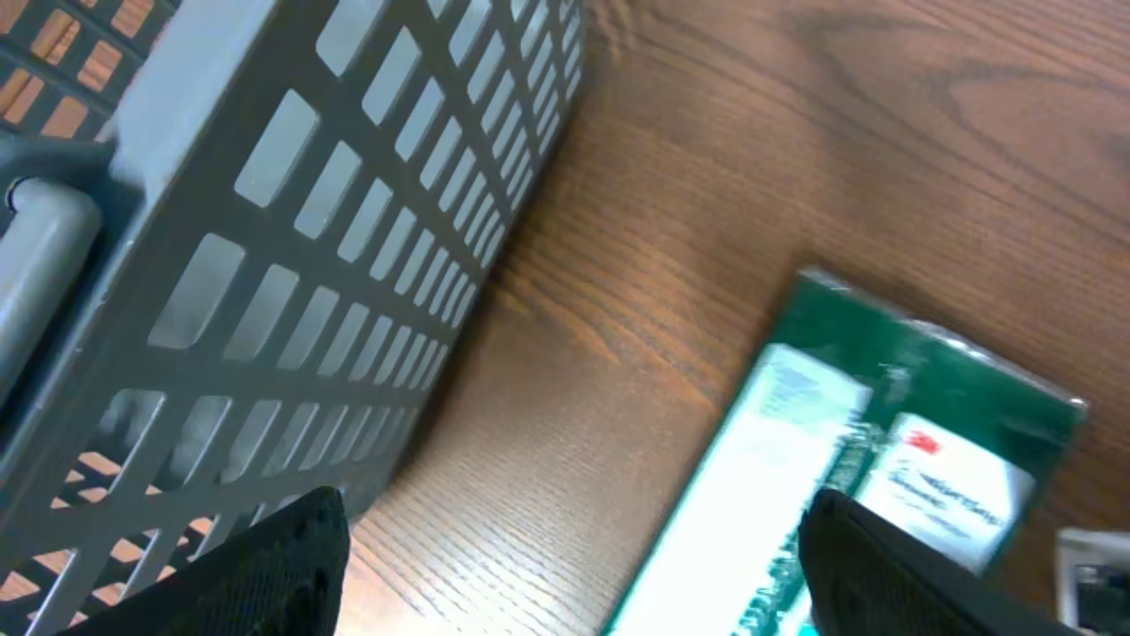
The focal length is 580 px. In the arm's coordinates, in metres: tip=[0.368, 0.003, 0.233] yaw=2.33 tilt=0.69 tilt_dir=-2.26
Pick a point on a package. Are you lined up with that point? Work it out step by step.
Package: at (885, 414)
Where the gripper would land if it went straight down: (608, 474)
Gap right in the picture ~ 0.143 m
Gap up in the picture ~ 0.032 m
Picture right, in the arm's axes = (cos(yaw), sin(yaw)) = (cos(2.33), sin(2.33)) = (-0.688, 0.725)
Picture up, in the arm's axes = (-sin(yaw), cos(yaw)) = (-0.725, -0.688)
Move = gap right * picture right + gap up * picture up = 0.143 * (-0.688, 0.725) + 0.032 * (-0.725, -0.688) = (-0.122, 0.082) m
Target = tip + move = (0.368, 0.003) + (-0.122, 0.082) = (0.246, 0.085) m
Distance to move = sqrt((-0.122)**2 + 0.082**2) = 0.147 m
Lined up (within 0.02 m)? 0.147 >= 0.02, so no
